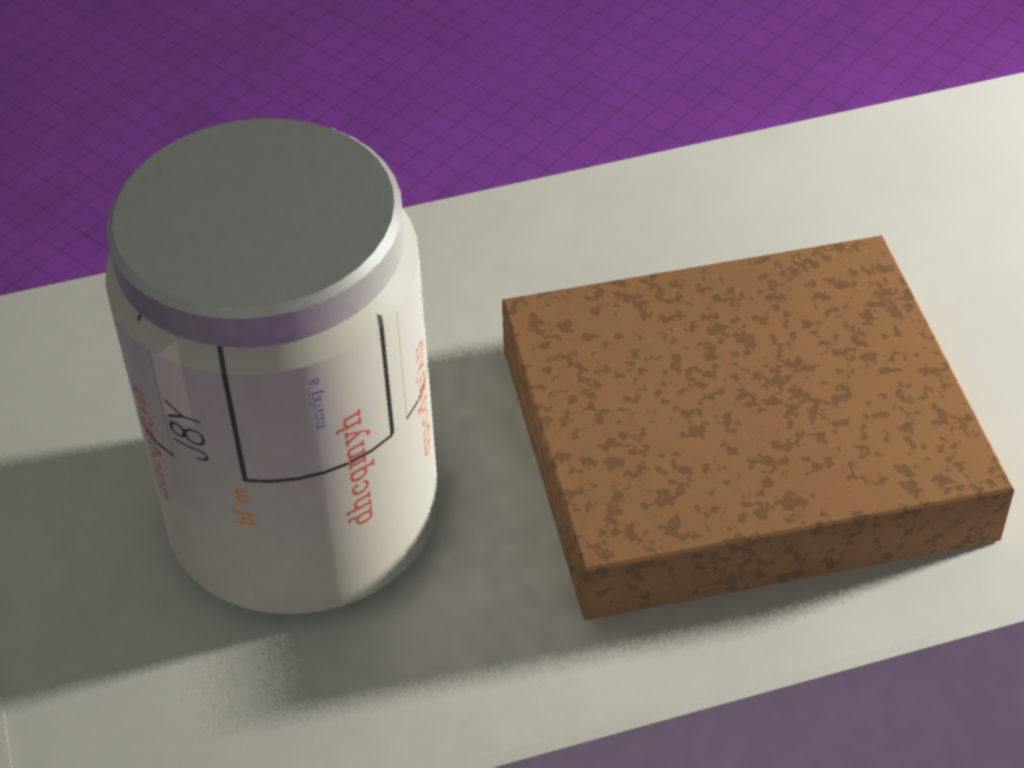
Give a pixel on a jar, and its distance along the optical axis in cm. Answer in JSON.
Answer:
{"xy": [277, 361], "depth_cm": 50.7}

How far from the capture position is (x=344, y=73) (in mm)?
1558

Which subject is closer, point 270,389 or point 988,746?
point 270,389

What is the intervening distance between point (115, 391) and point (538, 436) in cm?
15.5

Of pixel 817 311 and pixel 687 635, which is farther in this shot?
pixel 817 311

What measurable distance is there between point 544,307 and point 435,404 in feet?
0.168

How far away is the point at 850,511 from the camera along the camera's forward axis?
58.4cm

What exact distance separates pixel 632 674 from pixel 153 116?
1.049 metres

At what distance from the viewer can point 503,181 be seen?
1.462 meters

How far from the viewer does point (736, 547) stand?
579mm

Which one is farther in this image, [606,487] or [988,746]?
[988,746]

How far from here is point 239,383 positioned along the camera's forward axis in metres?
0.510

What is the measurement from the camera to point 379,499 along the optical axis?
565 millimetres

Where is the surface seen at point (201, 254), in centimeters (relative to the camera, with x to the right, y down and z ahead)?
(-8.4, -3.5, 51.1)

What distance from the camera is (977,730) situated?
0.632m

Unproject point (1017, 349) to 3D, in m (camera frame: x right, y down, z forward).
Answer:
(0.179, -0.012, 0.666)

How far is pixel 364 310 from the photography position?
0.516m

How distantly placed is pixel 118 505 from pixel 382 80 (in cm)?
96.8
